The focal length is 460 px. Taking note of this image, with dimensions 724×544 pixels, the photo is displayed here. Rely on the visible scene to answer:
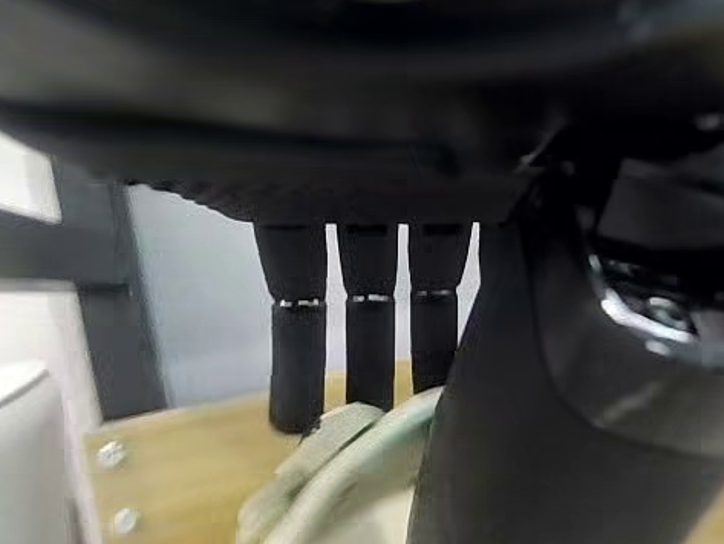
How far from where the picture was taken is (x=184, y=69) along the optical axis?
0.182 feet

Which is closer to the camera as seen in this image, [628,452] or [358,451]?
[628,452]

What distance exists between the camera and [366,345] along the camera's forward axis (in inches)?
5.85

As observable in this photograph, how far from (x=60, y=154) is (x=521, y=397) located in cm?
7.0

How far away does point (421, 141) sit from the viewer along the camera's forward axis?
0.06m

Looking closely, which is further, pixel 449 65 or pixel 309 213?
pixel 309 213

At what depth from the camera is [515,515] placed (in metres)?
0.07

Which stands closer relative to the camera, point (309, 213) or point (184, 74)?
point (184, 74)

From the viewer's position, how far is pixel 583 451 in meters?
0.06

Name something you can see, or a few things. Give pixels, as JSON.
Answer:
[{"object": "slipper", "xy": [319, 485]}]

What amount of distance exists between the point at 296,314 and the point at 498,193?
3.54 inches

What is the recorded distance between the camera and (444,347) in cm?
13.8

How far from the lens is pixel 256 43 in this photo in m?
0.05

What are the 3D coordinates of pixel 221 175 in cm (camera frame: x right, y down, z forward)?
(-1.9, -1.4, 6.9)

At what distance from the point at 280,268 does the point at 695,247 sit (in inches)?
4.13

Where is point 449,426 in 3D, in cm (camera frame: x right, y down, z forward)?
(1.5, 2.7, 7.8)

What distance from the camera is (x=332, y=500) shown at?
0.449ft
